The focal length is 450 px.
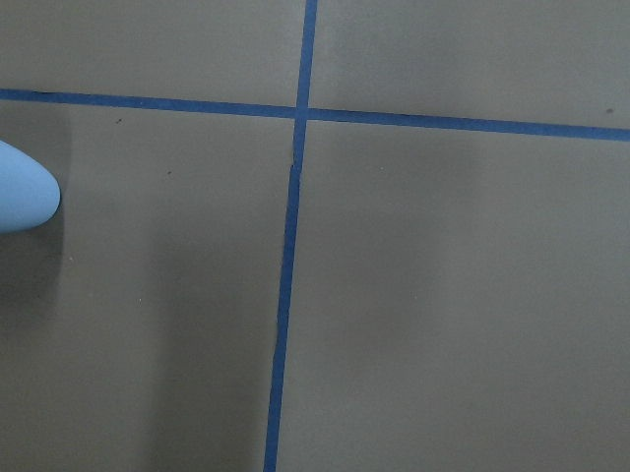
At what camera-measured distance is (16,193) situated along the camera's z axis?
32.8 centimetres

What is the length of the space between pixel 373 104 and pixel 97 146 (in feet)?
0.80

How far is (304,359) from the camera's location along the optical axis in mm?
381

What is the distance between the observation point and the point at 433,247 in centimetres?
38.4

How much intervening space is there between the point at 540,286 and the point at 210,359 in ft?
0.93

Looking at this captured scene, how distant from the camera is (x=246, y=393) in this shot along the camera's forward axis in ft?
1.25

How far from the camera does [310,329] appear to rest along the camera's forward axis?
0.38m

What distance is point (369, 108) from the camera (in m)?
0.39

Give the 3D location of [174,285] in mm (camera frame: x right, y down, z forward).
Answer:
(-121, 44, 389)

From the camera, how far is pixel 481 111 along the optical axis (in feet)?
1.28

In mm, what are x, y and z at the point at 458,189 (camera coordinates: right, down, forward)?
(120, -38, 386)

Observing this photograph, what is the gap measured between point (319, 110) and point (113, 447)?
33.6cm

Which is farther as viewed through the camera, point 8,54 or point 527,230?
point 8,54

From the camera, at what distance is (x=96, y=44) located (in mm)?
406

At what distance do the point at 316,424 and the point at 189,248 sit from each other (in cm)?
18.2

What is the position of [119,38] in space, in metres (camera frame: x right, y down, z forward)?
(-0.175, -0.175, 0.406)

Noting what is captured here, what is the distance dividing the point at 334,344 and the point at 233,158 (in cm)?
18.1

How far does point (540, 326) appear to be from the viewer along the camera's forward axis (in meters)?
0.38

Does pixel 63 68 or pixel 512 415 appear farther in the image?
pixel 63 68

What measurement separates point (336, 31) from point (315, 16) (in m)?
0.02
